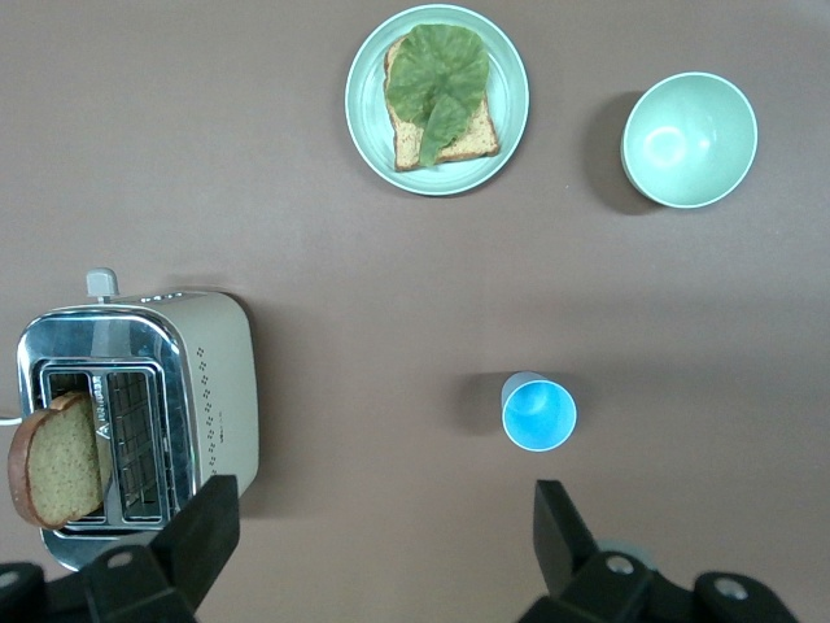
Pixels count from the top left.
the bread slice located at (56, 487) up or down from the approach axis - down
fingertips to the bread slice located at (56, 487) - 0.402m
